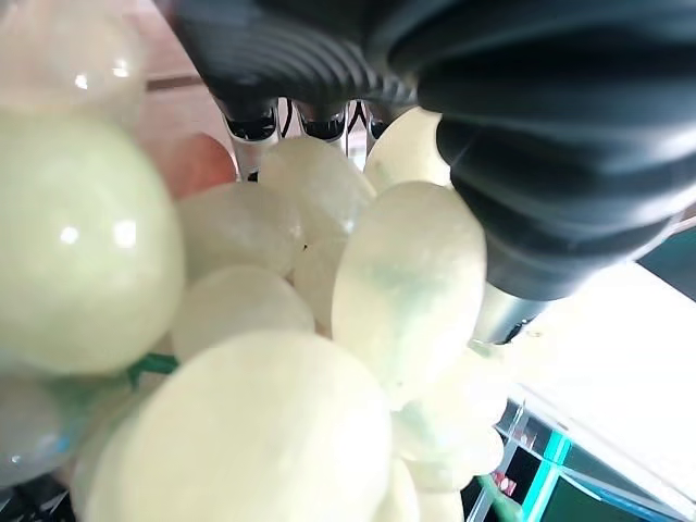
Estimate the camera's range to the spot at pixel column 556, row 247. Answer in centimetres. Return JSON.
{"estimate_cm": 6.1}

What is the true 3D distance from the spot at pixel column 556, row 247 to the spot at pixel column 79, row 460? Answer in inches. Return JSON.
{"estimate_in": 3.9}

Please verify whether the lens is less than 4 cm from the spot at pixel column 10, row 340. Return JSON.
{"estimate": false}

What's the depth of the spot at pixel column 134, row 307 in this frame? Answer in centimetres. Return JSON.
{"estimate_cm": 7.1}

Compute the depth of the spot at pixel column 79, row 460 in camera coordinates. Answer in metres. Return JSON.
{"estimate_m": 0.067}

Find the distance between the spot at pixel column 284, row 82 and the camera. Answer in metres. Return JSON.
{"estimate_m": 0.078}

